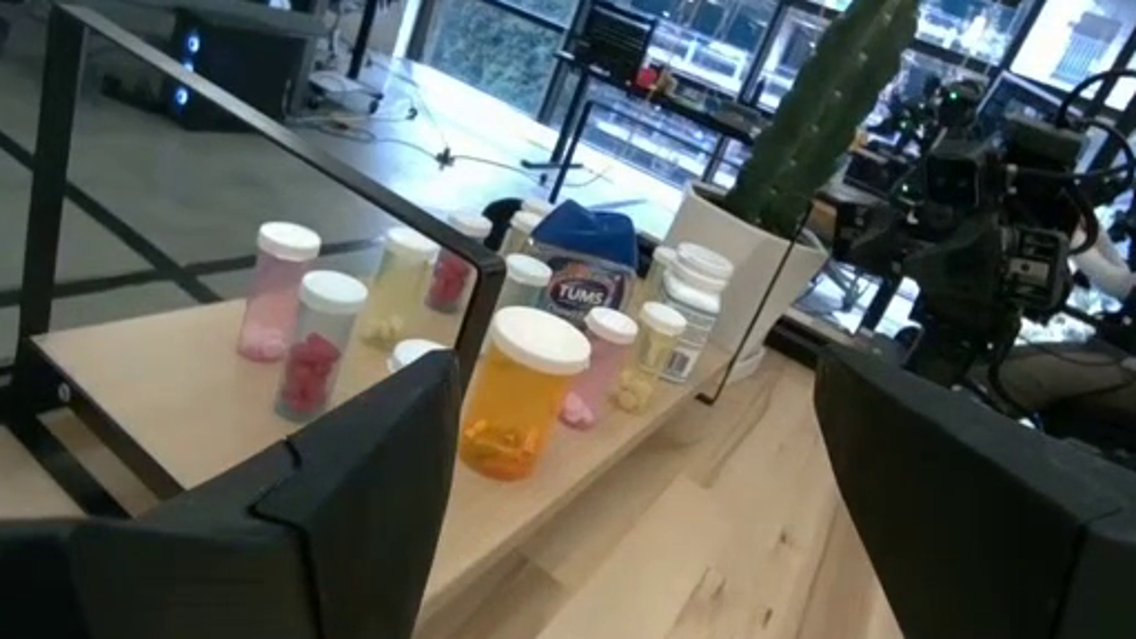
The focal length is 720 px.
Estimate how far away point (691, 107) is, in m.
4.350
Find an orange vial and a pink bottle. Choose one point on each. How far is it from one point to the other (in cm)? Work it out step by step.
Orange vial: at (538, 351), depth ~ 29.8 cm
Pink bottle: at (287, 245), depth ~ 31.8 cm
Difference in the image plane ~ 12.0 cm
Depth difference = 31.8 - 29.8 = 2.0 cm
Total distance = sqrt(difference in the image plane**2 + depth difference**2) = sqrt(12.0**2 + 2.0**2) = 12.2 cm
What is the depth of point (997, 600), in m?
0.068
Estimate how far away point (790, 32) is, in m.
4.511
